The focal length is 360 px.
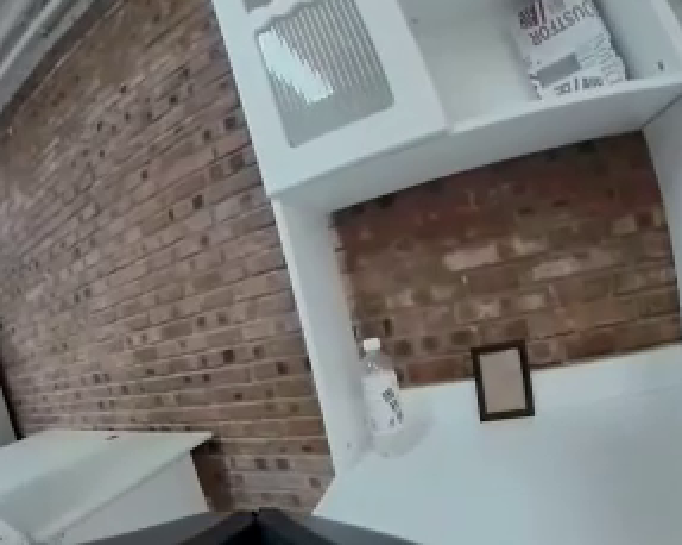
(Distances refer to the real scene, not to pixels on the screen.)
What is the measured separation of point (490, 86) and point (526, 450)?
0.672 meters

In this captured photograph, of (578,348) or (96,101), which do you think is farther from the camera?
(96,101)

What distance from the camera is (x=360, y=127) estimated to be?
54.2 cm

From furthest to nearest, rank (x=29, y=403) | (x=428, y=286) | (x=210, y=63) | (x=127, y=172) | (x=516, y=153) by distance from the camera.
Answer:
(x=29, y=403)
(x=127, y=172)
(x=210, y=63)
(x=428, y=286)
(x=516, y=153)

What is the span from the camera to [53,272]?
126.7 centimetres

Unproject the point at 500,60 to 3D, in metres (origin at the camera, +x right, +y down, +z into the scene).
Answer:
(0.329, -0.429, 0.695)

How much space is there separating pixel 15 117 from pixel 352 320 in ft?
6.433

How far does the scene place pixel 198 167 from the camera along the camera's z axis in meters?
1.004

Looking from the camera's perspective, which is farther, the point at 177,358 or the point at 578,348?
the point at 177,358

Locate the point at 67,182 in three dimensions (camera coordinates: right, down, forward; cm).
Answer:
(-107.4, -41.3, 120.5)

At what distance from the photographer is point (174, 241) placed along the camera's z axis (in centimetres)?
104.1

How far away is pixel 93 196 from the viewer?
1.157m

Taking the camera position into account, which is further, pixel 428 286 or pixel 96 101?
pixel 96 101

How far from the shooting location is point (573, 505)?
14.71 inches

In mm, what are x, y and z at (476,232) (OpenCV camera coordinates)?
(293, -91, 794)

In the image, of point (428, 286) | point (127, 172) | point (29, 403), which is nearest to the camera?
point (428, 286)

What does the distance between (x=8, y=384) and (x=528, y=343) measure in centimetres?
255.2

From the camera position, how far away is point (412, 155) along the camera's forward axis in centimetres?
57.4

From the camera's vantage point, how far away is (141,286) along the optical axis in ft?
3.582

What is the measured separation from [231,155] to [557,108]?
2.550 ft

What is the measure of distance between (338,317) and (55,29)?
71.83 inches

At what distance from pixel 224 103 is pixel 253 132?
482 mm

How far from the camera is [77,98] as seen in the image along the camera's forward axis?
118.1 centimetres
